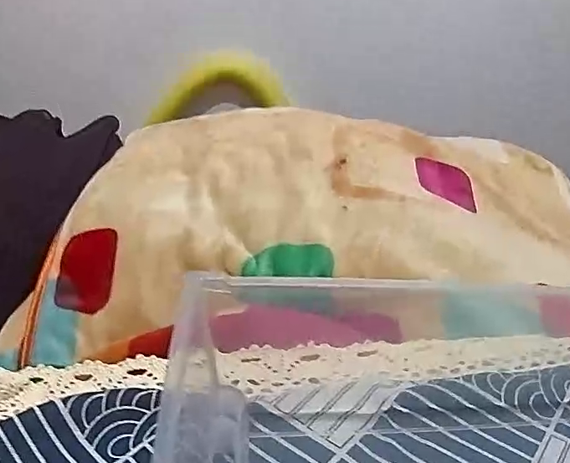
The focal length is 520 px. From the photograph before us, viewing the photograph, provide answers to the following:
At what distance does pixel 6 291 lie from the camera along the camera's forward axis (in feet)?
1.691

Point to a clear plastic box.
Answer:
(202,398)

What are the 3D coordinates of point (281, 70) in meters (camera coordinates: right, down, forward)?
(-0.028, -0.447, 1.393)

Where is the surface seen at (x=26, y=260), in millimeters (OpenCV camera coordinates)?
(-300, 16, 540)

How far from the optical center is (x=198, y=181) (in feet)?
1.994

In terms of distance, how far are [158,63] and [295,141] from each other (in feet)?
2.844

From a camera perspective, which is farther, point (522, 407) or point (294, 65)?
point (294, 65)

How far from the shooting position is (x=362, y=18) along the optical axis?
1320 millimetres

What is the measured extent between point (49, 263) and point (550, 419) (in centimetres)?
51.6

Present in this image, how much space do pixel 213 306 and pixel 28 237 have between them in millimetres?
461

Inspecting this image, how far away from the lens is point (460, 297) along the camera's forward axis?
0.612 feet

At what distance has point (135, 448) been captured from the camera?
210 millimetres

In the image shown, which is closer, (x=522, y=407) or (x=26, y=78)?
(x=522, y=407)

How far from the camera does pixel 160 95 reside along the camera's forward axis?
1.411 metres

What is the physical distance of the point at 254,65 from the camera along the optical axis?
1.384 m

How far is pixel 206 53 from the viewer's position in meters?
1.359

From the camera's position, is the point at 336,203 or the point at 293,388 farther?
the point at 336,203

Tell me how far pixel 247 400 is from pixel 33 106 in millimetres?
1464
